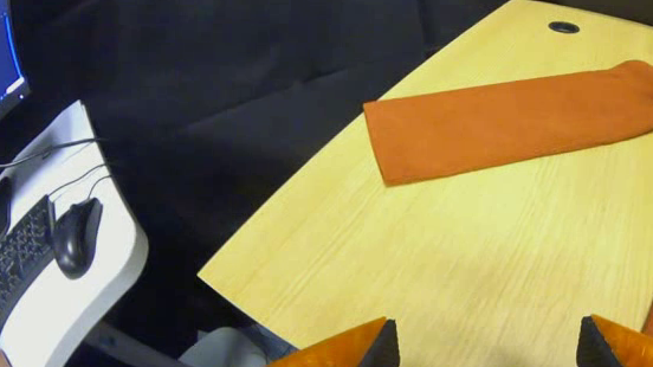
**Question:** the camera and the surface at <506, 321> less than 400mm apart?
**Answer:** Yes.

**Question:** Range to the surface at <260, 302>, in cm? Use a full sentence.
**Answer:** In this image, the depth of the surface at <260, 302> is roughly 26.7cm.

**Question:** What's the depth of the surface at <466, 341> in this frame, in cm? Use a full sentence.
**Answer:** In camera coordinates, the surface at <466, 341> has a depth of 20.5cm.

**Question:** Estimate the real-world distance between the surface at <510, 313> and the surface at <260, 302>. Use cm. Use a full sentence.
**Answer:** The surface at <510, 313> and the surface at <260, 302> sit about 17.5cm from each other.

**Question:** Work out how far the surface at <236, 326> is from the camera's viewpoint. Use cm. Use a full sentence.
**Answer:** The distance between the lens and the surface at <236, 326> is 106.4cm.

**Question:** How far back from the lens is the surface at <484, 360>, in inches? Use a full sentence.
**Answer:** Seen from the camera, the surface at <484, 360> lies at a depth of 7.6in.

